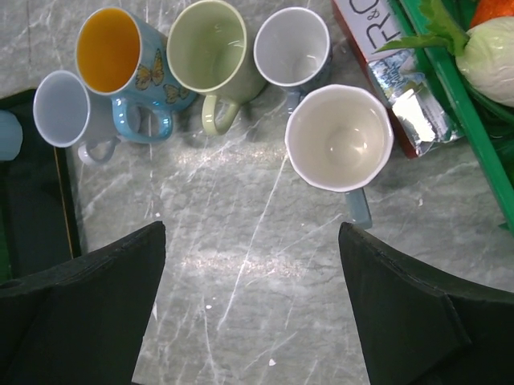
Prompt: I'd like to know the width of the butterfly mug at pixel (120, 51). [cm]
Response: About 7.5 cm, judging by the image.

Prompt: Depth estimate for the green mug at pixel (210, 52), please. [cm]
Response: It's roughly 36.2 cm from the lens.

